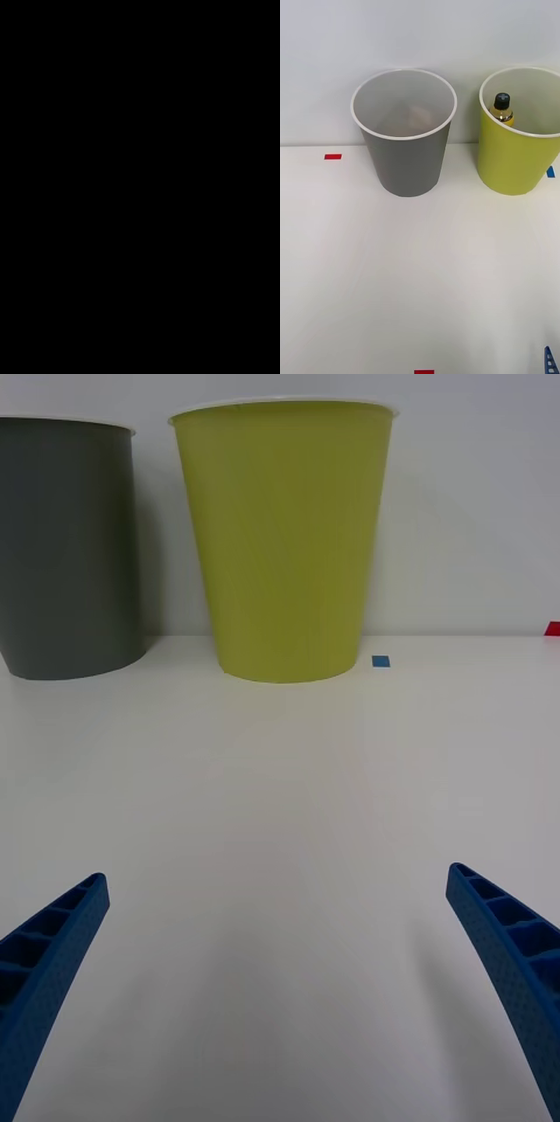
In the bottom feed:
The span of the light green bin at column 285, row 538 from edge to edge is 17.0cm.
